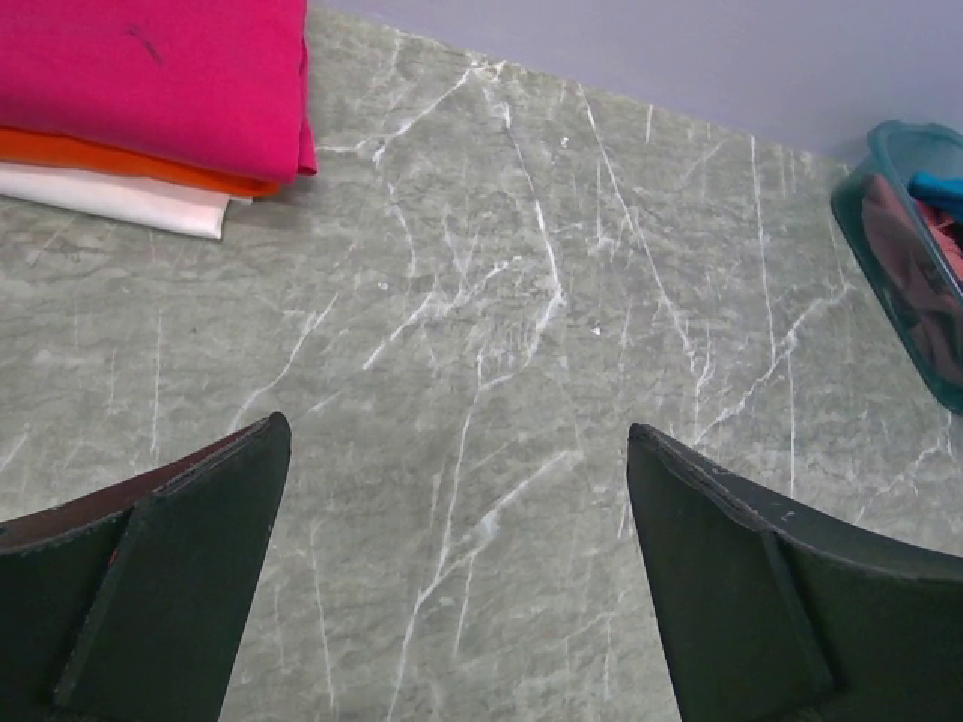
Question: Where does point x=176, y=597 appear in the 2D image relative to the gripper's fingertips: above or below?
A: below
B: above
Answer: A

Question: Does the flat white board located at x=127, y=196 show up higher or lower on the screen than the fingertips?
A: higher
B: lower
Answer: A

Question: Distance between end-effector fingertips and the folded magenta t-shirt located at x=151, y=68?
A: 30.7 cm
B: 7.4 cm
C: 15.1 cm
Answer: A

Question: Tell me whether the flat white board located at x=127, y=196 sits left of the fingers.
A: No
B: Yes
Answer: B

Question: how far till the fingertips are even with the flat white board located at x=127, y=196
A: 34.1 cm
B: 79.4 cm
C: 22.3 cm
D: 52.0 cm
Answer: C

